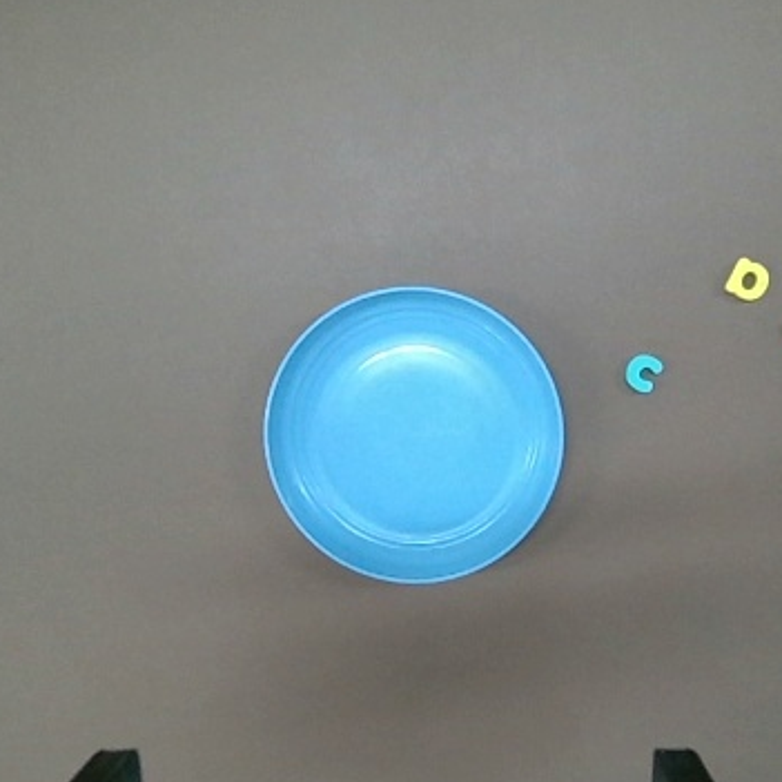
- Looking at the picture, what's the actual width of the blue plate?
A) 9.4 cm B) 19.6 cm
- B
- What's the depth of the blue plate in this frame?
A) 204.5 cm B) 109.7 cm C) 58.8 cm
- C
